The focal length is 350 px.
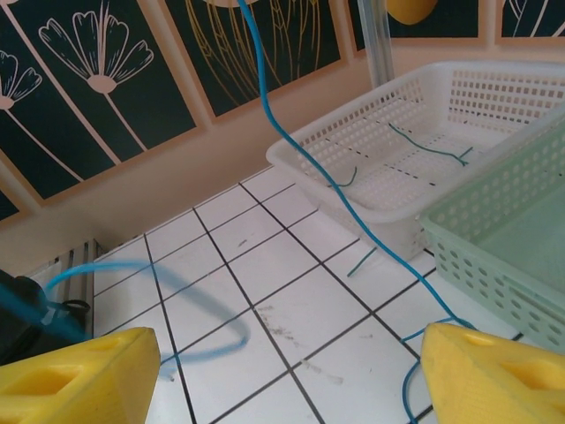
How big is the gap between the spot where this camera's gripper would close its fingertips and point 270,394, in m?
0.263

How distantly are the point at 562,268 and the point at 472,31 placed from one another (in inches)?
17.50

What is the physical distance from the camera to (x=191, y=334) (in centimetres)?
41.0

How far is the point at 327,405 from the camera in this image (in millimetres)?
297

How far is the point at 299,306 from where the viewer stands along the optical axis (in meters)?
0.393

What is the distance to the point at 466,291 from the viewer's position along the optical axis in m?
0.330

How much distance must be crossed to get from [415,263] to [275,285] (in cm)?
16.5

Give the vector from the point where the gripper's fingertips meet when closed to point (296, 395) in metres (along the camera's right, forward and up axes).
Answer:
(0.010, 0.219, -0.127)

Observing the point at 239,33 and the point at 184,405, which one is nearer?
the point at 184,405

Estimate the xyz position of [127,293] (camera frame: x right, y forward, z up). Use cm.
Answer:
(-22.8, 51.2, -11.5)

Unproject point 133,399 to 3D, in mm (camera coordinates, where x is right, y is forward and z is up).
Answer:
(-34, 80, -43)

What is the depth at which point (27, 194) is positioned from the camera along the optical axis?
60.5cm

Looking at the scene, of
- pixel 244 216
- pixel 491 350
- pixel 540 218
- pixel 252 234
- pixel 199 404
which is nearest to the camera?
pixel 491 350

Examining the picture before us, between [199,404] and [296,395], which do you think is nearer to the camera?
[296,395]

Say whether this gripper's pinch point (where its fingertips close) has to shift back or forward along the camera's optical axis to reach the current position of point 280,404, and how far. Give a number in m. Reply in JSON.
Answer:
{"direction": "forward", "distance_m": 0.218}

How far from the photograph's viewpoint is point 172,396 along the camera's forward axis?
351 mm

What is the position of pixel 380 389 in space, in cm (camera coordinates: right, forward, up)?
(8.3, 29.4, -14.7)

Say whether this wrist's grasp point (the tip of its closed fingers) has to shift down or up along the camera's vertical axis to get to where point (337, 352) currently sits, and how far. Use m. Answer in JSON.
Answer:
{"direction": "down", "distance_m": 0.097}

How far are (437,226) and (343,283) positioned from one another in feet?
0.431

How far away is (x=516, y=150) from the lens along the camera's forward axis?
340mm

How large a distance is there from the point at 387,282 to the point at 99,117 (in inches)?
21.56

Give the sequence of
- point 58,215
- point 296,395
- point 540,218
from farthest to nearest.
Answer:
point 58,215, point 540,218, point 296,395

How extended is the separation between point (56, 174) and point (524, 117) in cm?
75.0

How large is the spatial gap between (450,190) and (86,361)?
0.316 meters

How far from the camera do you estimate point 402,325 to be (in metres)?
0.334

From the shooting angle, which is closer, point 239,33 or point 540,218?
point 540,218

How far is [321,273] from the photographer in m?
0.422
